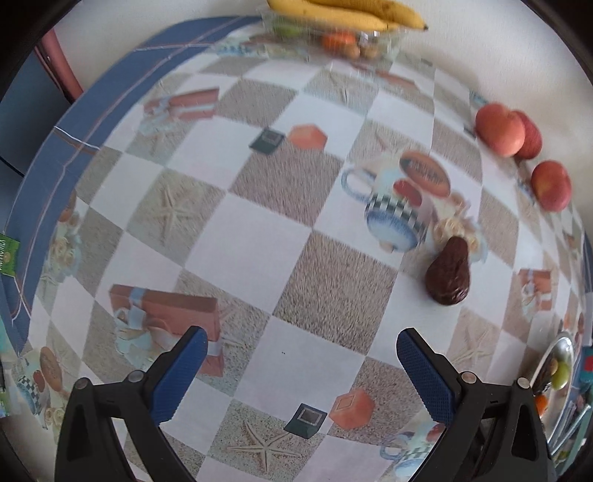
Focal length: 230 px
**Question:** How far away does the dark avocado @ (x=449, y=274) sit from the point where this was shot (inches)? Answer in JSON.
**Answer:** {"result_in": 5.1}

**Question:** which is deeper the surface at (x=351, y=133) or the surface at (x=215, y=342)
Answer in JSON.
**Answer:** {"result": "surface at (x=351, y=133)"}

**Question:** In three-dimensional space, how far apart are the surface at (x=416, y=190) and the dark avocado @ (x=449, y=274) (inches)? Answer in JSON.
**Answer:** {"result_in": 2.8}

